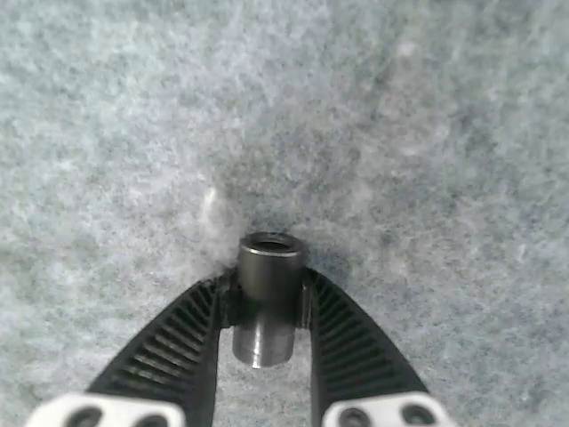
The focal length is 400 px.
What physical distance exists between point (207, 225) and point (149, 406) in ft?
0.18

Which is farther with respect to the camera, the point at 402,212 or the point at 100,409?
the point at 402,212

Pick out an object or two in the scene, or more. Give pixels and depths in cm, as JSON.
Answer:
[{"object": "dark cylindrical metal sleeve", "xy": [268, 267], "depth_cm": 10.5}]

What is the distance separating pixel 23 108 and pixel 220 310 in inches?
2.96

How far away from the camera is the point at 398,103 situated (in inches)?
4.09

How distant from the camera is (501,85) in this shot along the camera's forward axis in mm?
102

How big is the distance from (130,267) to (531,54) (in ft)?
0.40

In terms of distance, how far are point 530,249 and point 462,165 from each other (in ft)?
0.11

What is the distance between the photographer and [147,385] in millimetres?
81

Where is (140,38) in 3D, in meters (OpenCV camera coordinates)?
(-0.039, -0.044, 0.101)

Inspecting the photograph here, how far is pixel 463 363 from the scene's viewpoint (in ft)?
0.42

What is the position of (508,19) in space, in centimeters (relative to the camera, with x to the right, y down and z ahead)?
(5.2, -4.7, 9.7)

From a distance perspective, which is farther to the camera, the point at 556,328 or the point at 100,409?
the point at 556,328

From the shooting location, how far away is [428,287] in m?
0.12

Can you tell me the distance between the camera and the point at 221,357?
13.0 centimetres

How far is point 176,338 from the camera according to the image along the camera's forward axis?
0.09 m

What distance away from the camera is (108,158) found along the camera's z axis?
0.11m
